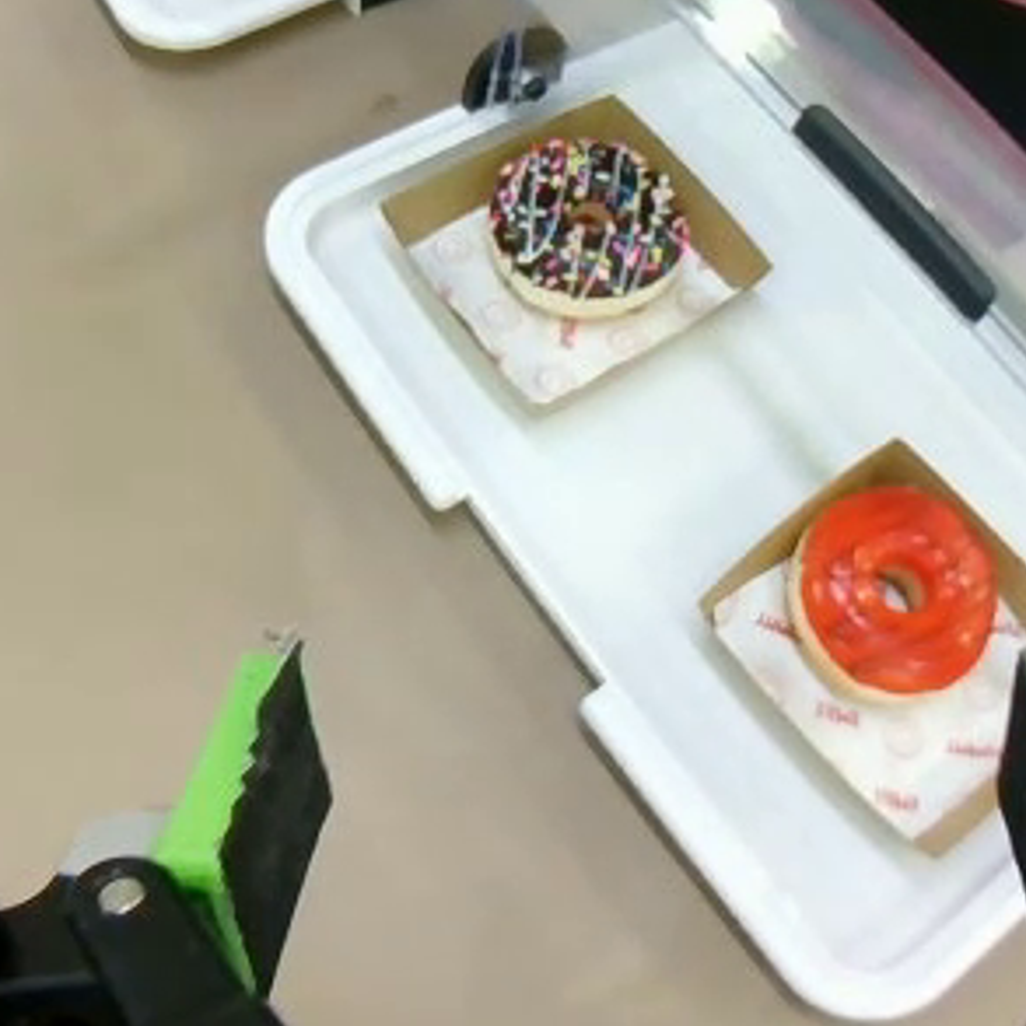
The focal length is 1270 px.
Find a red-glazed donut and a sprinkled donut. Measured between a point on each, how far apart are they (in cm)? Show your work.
Red-glazed donut: at (880, 541), depth ~ 52.6 cm
Sprinkled donut: at (590, 232), depth ~ 58.6 cm
Difference across the image ~ 18.3 cm
Depth difference = 58.6 - 52.6 = 6.0 cm
Total distance = sqrt(difference across the image**2 + depth difference**2) = sqrt(18.3**2 + 6.0**2) = 19.3 cm
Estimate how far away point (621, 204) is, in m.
0.597
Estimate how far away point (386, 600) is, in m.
0.517
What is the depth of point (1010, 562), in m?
0.541
